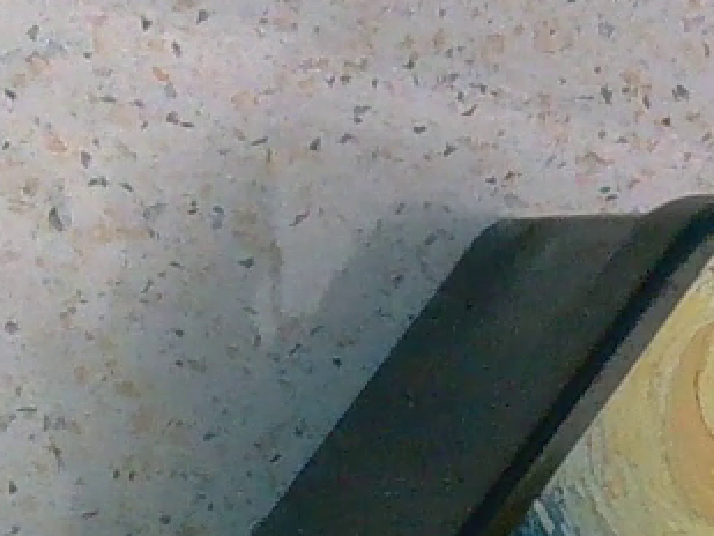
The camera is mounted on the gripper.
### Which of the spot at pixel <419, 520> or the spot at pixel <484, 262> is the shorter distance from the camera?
The spot at pixel <419, 520>, by the look of it.

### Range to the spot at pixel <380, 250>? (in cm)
Its depth is about 18.0 centimeters.

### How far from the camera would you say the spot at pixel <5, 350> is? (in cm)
Around 16.8 centimeters.

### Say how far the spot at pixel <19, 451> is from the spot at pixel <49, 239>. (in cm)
Looks like 4.0 centimeters.

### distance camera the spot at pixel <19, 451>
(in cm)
Approximately 17.0 centimeters.

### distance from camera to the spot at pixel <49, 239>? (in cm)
About 16.9 centimeters.

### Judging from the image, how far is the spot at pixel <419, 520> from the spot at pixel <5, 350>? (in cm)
Estimated: 9.4 centimeters.

